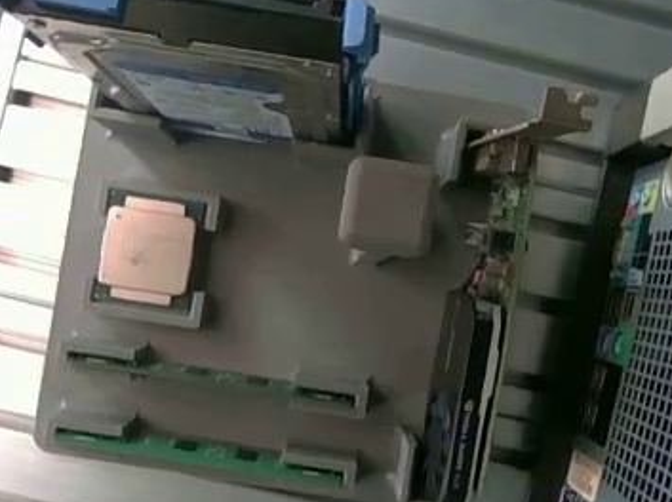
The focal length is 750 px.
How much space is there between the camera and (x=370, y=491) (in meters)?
0.365

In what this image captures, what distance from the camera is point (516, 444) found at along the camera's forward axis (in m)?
0.379

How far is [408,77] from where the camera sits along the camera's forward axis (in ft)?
1.260

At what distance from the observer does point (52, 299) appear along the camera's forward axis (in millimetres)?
382

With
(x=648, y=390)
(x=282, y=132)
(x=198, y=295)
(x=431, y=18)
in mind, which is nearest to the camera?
(x=648, y=390)

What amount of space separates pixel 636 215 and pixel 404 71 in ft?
0.445

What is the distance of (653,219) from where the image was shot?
33.0cm

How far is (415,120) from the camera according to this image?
0.377m

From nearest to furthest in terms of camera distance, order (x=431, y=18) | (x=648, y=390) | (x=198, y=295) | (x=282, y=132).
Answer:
(x=648, y=390), (x=282, y=132), (x=198, y=295), (x=431, y=18)

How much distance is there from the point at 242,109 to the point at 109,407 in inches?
6.62

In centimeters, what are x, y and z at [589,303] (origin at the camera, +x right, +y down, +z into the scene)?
(12.5, 2.6, 36.5)

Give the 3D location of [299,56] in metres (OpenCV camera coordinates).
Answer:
(-0.011, -0.059, 0.227)

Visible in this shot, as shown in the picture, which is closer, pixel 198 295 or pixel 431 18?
pixel 198 295

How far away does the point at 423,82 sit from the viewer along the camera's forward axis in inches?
15.09

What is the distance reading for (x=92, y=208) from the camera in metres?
0.374

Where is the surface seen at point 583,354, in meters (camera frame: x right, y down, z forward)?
(0.122, 0.051, 0.364)

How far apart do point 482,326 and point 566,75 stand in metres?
0.164

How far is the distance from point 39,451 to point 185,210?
144 mm

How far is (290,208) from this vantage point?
0.373 m

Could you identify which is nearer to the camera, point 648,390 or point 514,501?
point 648,390

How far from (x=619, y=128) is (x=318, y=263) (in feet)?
0.524

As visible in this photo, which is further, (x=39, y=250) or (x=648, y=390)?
(x=39, y=250)

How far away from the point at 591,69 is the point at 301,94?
0.641 feet
